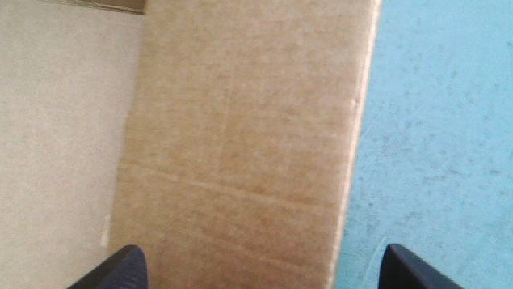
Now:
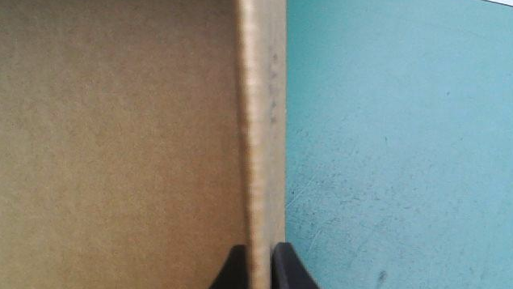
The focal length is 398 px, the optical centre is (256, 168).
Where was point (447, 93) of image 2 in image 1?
out of view
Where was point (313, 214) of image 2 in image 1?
[371, 205]
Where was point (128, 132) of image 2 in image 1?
out of view
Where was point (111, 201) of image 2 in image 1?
out of view
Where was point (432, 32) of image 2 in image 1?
out of view
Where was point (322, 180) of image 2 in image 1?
[386, 136]
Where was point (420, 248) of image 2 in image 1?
out of view
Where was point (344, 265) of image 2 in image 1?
out of view
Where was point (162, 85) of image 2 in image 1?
out of view
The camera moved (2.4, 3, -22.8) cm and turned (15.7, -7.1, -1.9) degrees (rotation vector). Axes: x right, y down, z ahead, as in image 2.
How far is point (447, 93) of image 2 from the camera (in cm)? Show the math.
In image 1: out of view, so can't triangulate
Depth by eye ≈ 44.7 cm
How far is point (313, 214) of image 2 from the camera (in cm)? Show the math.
In image 1: (371, 205)
Lens distortion: small
Without the rotation = (371, 205) rotated by (-15.7, 7.1, 1.9) degrees = (434, 331)
Parallax in x = 434 - 313 = 121 px
Pixels from centre = 434 - 256 = 178 px
Depth = (focal length * move right - pixels from centre * move ahead) / parallax = (398 * 2.4 - 178 * (-22.8)) / 121 = (955.2 - (-4058.4)) / 121 = 5013.6 / 121 = 41.4 cm
